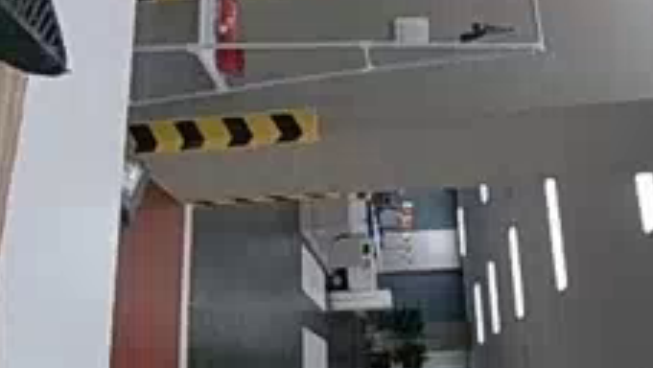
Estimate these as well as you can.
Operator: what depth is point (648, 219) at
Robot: 13.1 feet.
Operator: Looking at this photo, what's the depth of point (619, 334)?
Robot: 15.5 feet.
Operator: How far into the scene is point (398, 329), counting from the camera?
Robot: 43.3 feet.
